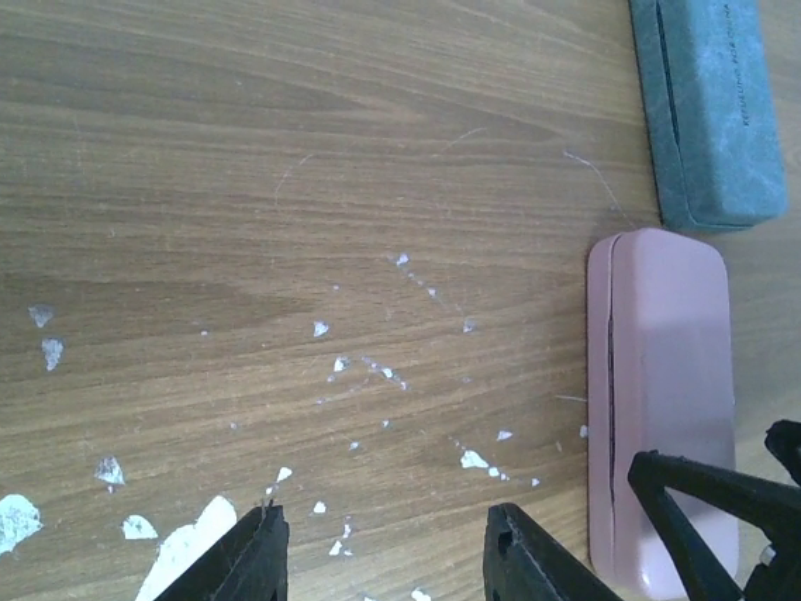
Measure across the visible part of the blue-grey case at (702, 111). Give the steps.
Physical size ≈ 7.0 cm
Edges: (646, 120), (771, 101)
Apparent size = √((771 − 646)² + (120 − 101)²) = 126 px
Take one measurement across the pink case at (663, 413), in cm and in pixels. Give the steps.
Physical size ≈ 7.0 cm
Edges: (589, 414), (733, 413)
Apparent size = √((733 − 589)² + (414 − 413)²) = 144 px
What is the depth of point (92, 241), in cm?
16.7
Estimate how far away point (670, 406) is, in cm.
24.0
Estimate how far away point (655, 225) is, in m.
0.297
